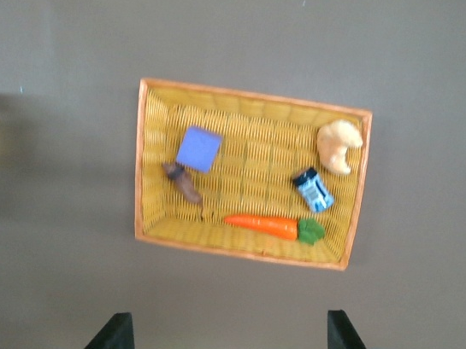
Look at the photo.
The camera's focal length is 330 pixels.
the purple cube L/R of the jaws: left
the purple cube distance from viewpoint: 56.0 centimeters
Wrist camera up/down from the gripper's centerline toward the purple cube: up
